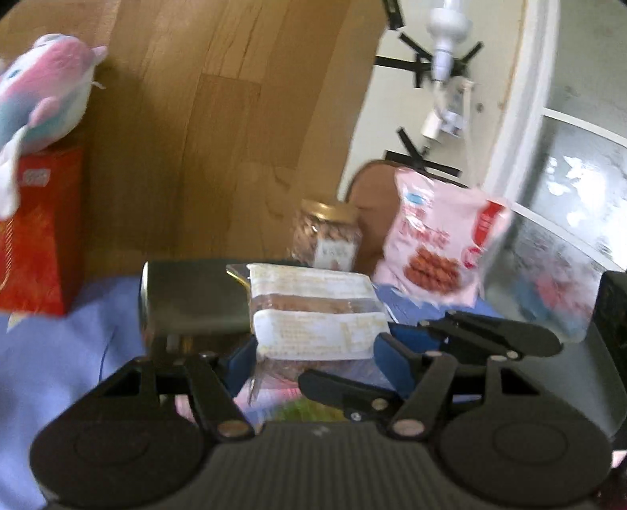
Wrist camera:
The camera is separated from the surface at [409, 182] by 0.502 metres.
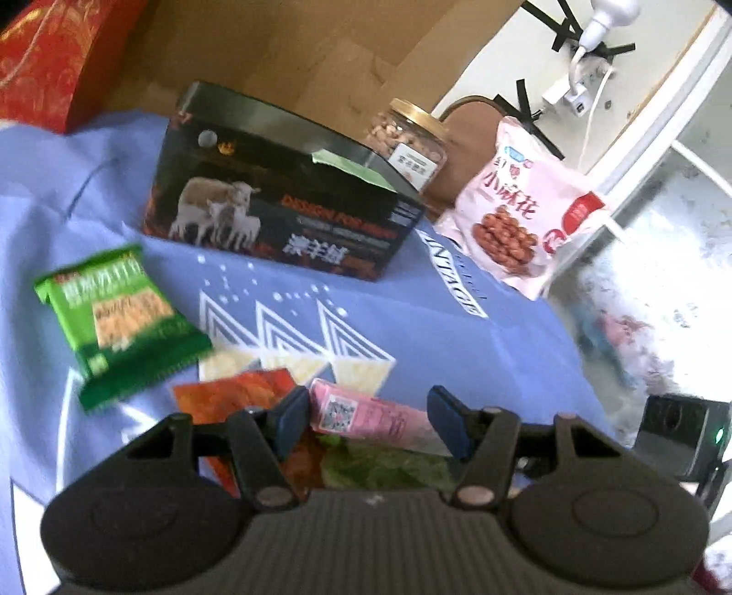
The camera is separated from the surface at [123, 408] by 0.108 metres.
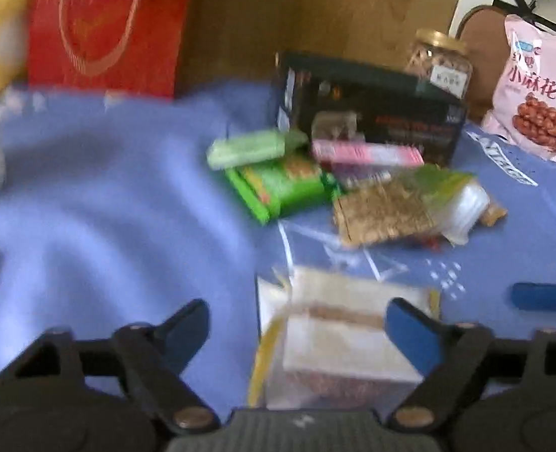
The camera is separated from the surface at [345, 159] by 0.319 metres.
